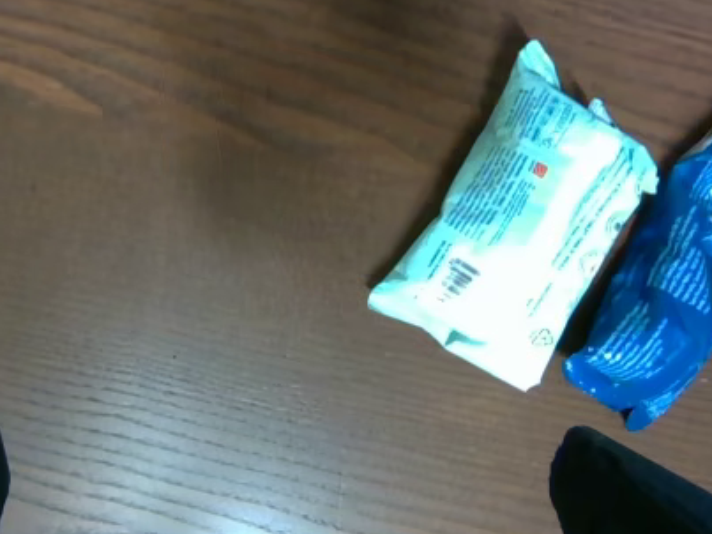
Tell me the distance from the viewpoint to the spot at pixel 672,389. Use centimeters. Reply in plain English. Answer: Maybe 27.6 centimetres.
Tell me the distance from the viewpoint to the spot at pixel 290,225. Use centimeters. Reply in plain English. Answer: Maybe 26.1 centimetres.
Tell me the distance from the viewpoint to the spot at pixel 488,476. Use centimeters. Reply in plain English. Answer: Maybe 28.0 centimetres.
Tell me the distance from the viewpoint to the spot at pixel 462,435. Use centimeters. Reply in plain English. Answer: Maybe 27.7 centimetres.
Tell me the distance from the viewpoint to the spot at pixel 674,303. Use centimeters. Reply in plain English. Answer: Maybe 26.2 centimetres.
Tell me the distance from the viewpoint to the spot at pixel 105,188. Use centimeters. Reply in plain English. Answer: Maybe 24.5 centimetres.
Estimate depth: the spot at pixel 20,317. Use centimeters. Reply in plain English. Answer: That's 24.0 centimetres.
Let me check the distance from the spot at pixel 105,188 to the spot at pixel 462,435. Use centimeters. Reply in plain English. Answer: About 20.0 centimetres apart.
